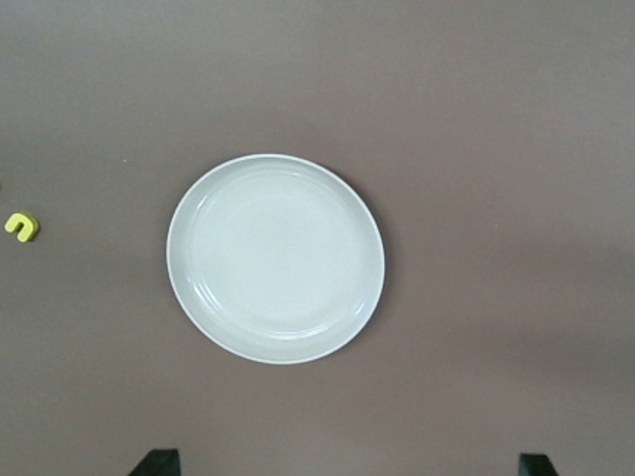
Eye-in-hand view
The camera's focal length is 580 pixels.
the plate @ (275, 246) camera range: 53 cm
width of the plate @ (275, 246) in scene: 20 cm
